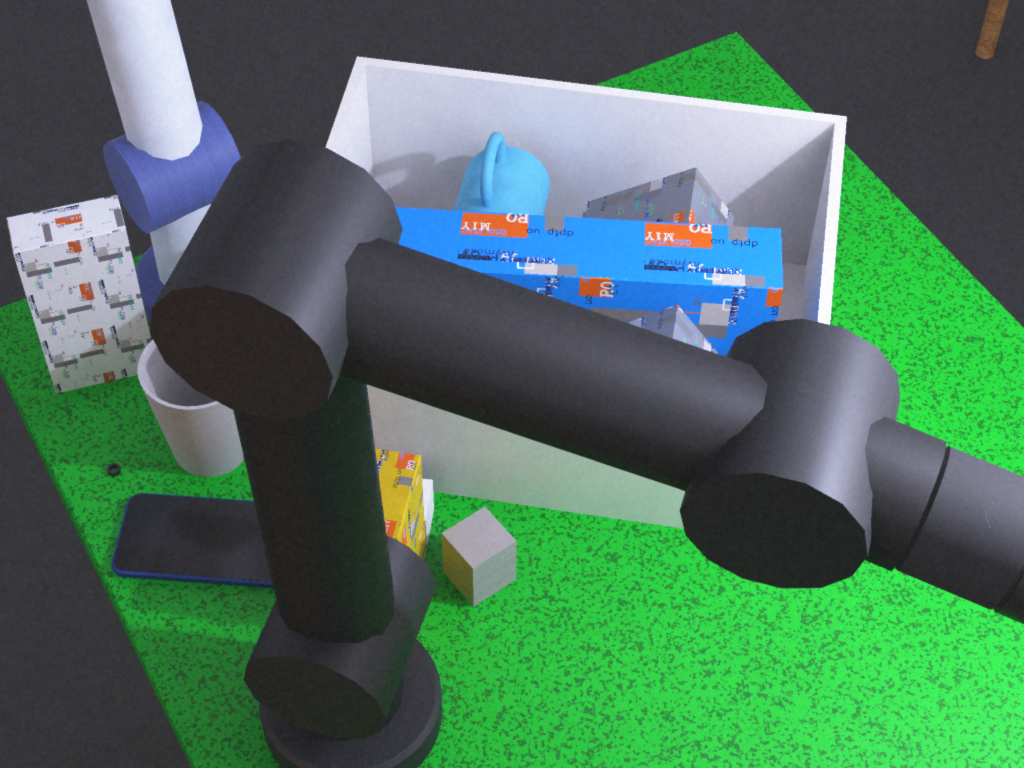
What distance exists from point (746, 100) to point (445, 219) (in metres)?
0.481

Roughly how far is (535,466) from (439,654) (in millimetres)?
159

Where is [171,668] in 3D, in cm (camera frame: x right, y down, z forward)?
(-24.7, 20.7, 128.9)

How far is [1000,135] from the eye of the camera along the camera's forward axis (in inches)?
104.20

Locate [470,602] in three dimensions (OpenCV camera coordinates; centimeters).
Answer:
(-3.1, 16.3, 132.5)

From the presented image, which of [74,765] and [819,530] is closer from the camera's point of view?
[819,530]

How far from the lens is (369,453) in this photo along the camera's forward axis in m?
1.009

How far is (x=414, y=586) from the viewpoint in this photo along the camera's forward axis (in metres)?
1.168

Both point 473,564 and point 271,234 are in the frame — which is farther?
point 473,564

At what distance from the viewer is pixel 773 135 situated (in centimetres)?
143.3

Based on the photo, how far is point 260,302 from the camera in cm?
84.3

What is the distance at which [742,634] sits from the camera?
1311 millimetres

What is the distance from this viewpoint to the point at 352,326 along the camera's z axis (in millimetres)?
881

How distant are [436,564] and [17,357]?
1.334 feet

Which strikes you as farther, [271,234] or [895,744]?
[895,744]

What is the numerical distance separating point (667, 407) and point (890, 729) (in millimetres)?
477

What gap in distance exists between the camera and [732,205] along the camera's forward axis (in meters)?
1.501

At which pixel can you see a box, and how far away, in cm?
[82,291], 136.9 cm
